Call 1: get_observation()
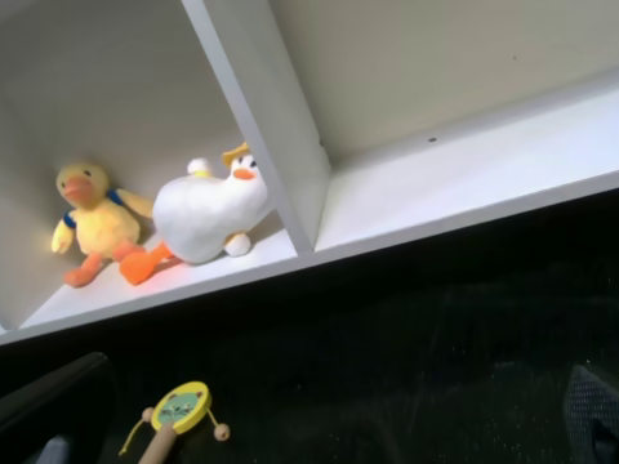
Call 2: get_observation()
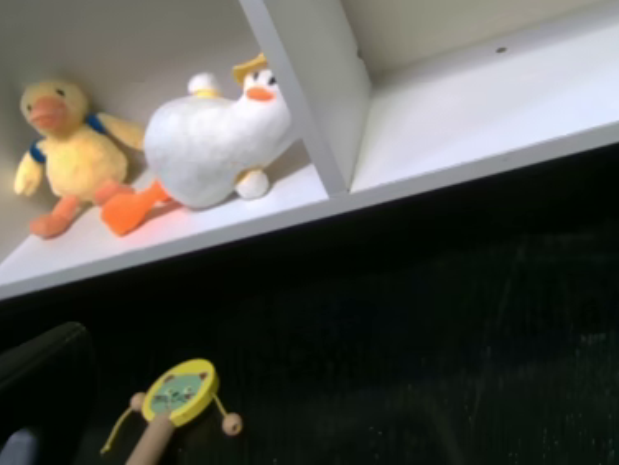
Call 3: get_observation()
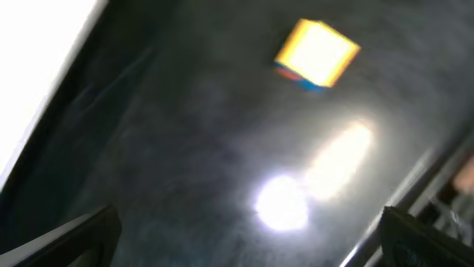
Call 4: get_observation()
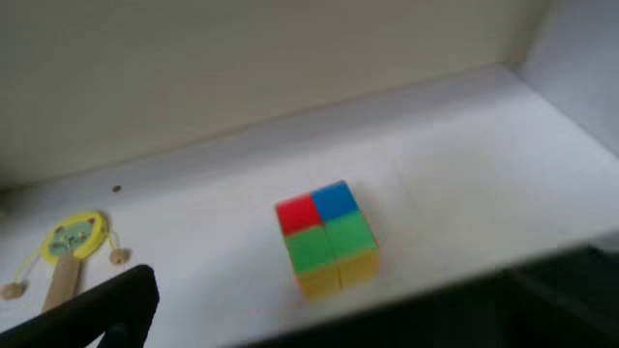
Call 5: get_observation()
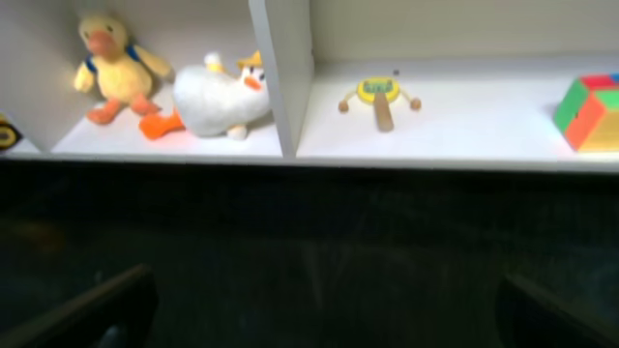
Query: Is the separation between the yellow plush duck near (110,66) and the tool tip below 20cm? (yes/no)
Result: no
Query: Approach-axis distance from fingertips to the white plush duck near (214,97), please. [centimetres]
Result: 24.9cm
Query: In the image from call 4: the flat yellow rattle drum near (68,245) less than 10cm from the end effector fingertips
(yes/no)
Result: no
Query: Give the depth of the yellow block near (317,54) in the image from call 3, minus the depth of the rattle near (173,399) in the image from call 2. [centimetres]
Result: -10.2cm
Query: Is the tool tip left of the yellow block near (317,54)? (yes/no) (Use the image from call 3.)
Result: yes
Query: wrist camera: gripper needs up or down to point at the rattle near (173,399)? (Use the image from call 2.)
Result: down
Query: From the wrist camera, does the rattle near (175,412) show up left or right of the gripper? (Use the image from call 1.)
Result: left
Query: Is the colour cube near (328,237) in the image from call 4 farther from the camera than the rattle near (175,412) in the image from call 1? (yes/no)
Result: no
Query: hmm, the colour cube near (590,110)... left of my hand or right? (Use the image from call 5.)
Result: right
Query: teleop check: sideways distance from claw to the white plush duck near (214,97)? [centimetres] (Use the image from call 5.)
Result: 10.1cm left
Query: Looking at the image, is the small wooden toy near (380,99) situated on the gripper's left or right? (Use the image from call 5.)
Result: right
